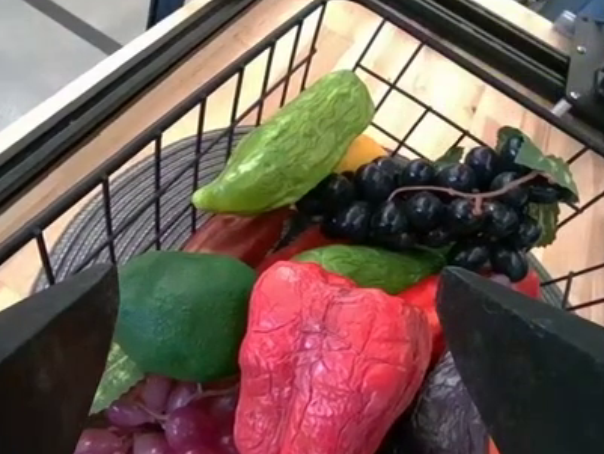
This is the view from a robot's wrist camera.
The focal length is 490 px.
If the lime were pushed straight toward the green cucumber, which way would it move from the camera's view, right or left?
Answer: Right.
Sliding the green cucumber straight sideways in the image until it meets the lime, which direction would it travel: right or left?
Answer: Left.
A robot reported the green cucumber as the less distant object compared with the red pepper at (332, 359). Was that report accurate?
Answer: No.
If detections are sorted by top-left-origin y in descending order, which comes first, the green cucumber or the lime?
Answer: The lime.
